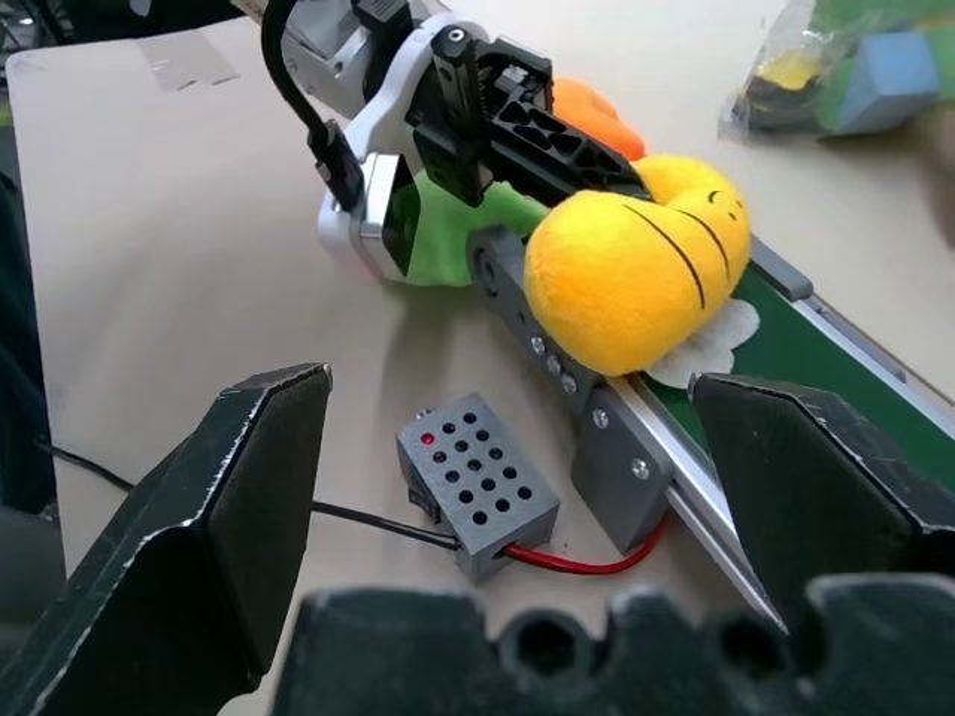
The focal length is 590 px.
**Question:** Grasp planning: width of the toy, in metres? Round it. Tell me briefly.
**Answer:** The toy: about 0.06 meters.

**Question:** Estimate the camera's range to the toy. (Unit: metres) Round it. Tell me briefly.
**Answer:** Close to 0.18 meters.

